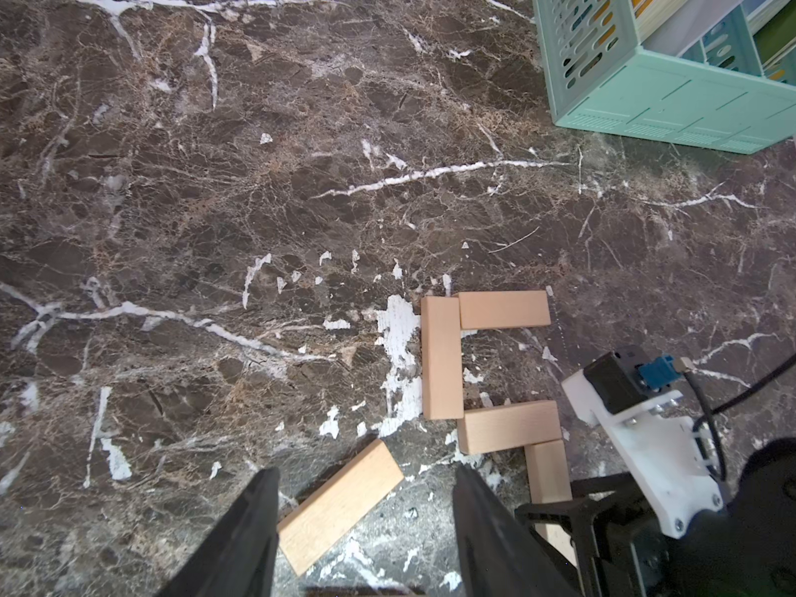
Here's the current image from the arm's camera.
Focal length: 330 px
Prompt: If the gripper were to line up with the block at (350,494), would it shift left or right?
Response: Left.

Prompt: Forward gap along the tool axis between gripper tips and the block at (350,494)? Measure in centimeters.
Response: Still 8 cm.

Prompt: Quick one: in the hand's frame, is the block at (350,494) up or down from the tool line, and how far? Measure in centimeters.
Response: Move 13 cm down.

